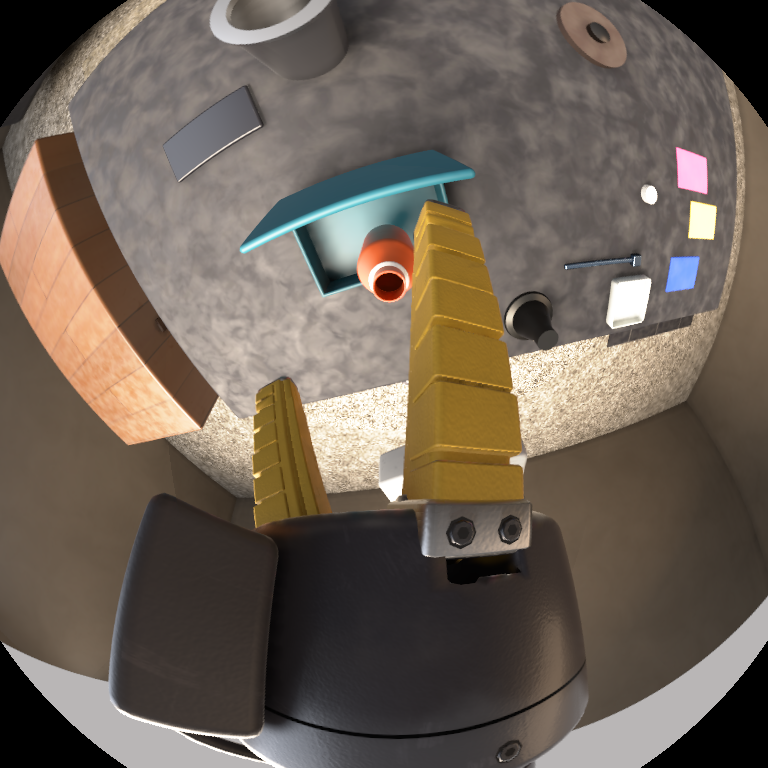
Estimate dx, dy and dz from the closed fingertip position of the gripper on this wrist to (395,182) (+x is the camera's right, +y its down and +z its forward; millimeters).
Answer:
(2, -120, 11)

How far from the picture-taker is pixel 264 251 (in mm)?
337

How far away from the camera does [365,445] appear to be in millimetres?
1985

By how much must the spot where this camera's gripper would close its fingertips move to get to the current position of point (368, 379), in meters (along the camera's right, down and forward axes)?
(-0.033, 0.006, 0.358)

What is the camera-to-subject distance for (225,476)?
2.44 meters

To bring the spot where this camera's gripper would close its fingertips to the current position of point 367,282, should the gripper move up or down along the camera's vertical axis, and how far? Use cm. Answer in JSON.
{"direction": "up", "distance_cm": 7.3}

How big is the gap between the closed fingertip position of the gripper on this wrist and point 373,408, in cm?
158.9

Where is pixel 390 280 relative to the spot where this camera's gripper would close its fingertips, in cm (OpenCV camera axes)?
(0.2, -9.5, 13.9)

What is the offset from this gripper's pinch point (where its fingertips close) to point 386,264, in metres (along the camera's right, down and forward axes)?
(-0.003, -0.078, 0.060)

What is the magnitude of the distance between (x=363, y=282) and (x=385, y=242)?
4.1 centimetres

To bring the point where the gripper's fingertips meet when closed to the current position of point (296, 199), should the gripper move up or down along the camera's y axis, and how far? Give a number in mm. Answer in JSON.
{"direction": "up", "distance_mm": 159}

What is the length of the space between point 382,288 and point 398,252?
55 mm

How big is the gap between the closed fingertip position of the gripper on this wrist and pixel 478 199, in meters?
0.29

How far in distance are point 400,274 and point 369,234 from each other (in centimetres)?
10.5

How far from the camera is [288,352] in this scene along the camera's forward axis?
45.7 cm

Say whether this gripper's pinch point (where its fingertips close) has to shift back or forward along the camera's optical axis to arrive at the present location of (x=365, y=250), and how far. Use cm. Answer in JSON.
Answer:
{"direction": "forward", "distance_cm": 7.8}

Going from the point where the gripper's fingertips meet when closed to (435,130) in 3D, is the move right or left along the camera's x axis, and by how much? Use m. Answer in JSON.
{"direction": "right", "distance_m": 0.056}

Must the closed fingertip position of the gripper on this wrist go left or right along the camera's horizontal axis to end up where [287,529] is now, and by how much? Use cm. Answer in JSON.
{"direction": "left", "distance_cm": 2.2}

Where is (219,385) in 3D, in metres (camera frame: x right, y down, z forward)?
(-0.341, 0.003, 0.508)

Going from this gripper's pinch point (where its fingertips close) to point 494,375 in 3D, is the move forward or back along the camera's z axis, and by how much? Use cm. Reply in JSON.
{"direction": "back", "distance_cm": 9.1}
